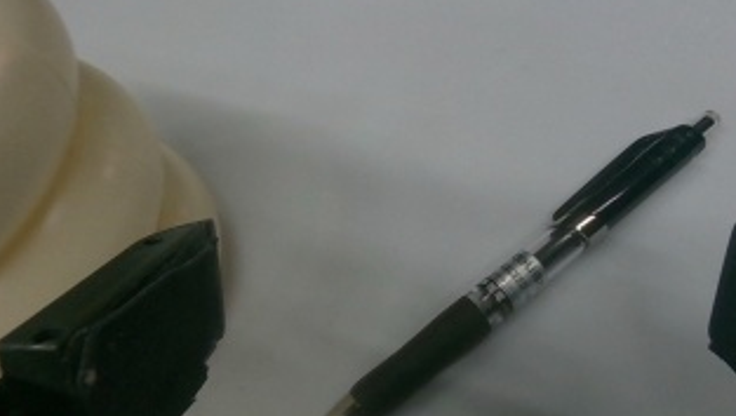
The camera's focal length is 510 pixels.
[INFO] depth at the black pen at pixel column 516, row 278: 5.2 in
[INFO] more remote of pixel column 542, row 186 and pixel column 135, row 10: Pixel column 135, row 10
[INFO] pixel column 335, row 142 depth from viewpoint: 7.2 in
[INFO] Distance (pixel column 135, row 10, the black pen at pixel column 516, row 278): 8.8 in
[INFO] pixel column 440, row 379 or pixel column 128, row 1 nearer camera: Pixel column 440, row 379
[INFO] pixel column 144, row 203 depth value: 4.8 in
[INFO] pixel column 353, row 203 observed depth: 6.6 in
